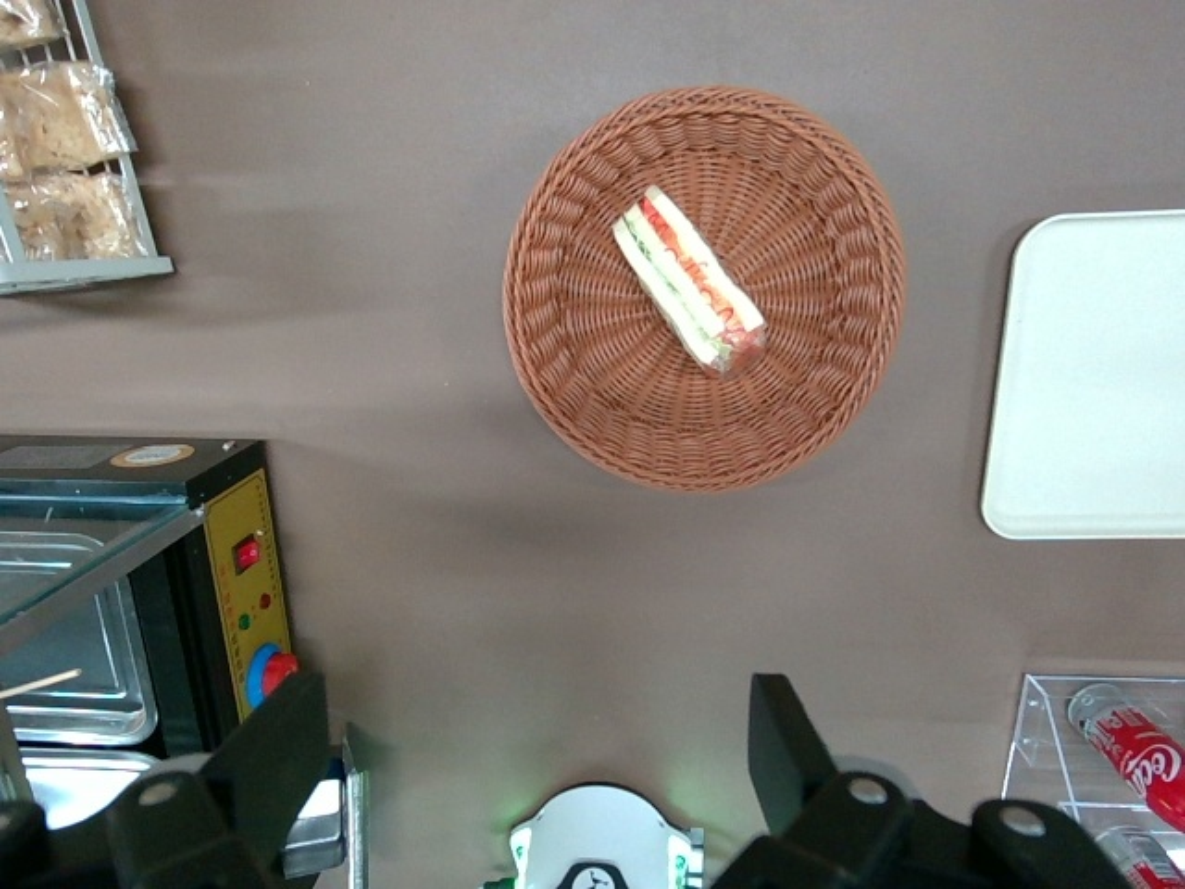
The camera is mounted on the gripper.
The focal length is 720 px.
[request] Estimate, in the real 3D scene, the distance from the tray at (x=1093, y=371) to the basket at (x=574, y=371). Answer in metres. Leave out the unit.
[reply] 0.415
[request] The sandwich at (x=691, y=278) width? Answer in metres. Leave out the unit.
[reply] 0.050
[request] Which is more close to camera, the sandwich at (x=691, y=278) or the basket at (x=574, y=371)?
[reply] sandwich
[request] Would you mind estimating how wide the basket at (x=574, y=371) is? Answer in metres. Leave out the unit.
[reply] 0.289
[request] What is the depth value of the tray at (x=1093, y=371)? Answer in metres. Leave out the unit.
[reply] 0.570
